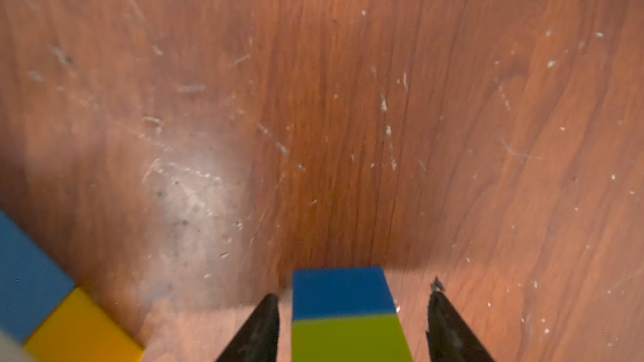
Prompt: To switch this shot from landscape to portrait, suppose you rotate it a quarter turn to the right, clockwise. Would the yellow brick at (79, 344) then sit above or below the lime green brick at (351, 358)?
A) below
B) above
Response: B)

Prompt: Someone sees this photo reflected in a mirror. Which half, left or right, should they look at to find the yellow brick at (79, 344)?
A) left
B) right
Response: B)

